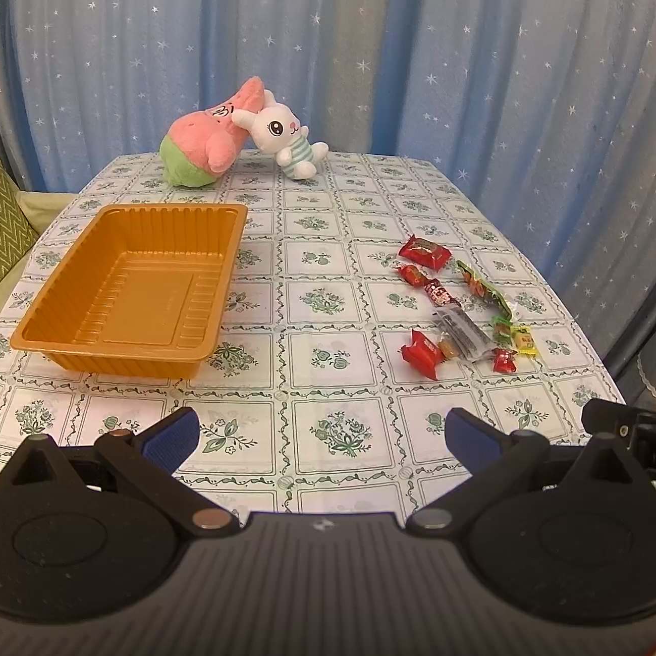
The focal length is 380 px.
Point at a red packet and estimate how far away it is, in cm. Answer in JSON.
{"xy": [421, 251], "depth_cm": 51.5}
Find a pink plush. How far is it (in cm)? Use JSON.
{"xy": [202, 144], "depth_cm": 57.1}
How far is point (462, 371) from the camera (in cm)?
38.7
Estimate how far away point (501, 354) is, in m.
0.388
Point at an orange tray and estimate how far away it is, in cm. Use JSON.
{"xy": [135, 299], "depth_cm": 42.0}
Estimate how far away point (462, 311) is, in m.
0.435
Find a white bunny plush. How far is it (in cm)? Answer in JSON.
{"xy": [275, 130], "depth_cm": 61.5}
